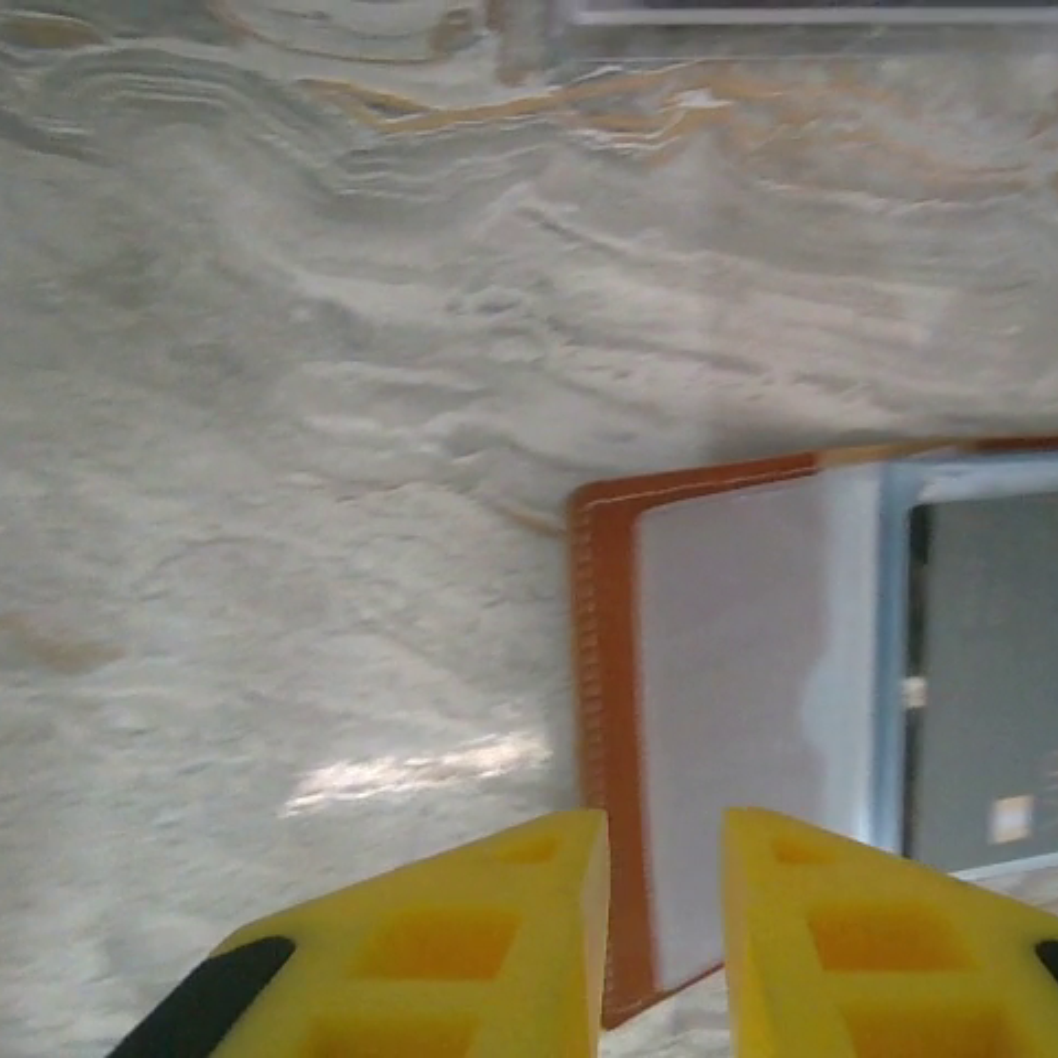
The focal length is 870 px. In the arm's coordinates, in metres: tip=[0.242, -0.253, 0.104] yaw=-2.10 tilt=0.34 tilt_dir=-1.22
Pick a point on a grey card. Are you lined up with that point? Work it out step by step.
Grey card: pixel (1017, 673)
Spot straight below the gripper: (572, 636)
Gap right in the picture ≈ 0.096 m
Gap up in the picture ≈ -0.013 m
Picture right, in the arm's axes = (cos(yaw), sin(yaw)) = (cos(-2.10), sin(-2.10)) = (-0.505, -0.863)
Picture up, in the arm's axes = (-sin(yaw), cos(yaw)) = (0.863, -0.505)
Move = gap right × picture right + gap up × picture up = 0.096 × (-0.505, -0.863) + (-0.013) × (0.863, -0.505) = (-0.060, -0.076) m
Target = tip + move = (0.242, -0.253) + (-0.060, -0.076) = (0.182, -0.329) m
Distance to move = √((-0.060)² + (-0.076)²) = 0.097 m
Lined up (within 0.02 m)? 0.097 ≥ 0.02, so no
